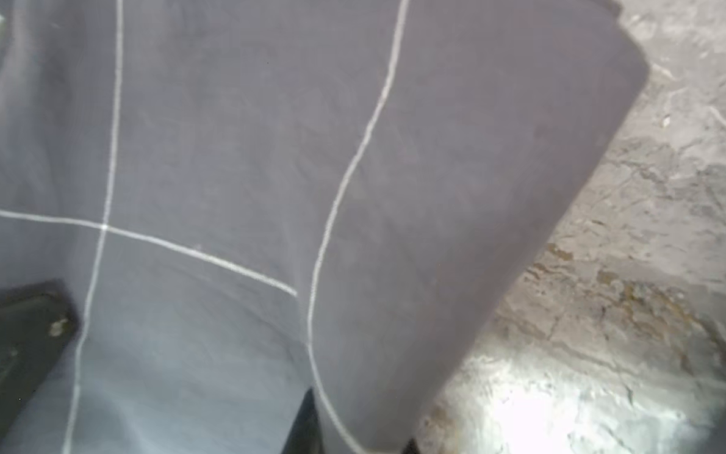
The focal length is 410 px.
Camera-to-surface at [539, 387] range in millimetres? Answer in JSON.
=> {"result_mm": 144}
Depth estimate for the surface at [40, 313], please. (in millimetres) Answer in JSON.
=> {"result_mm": 113}
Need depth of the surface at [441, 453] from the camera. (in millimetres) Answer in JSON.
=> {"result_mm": 160}
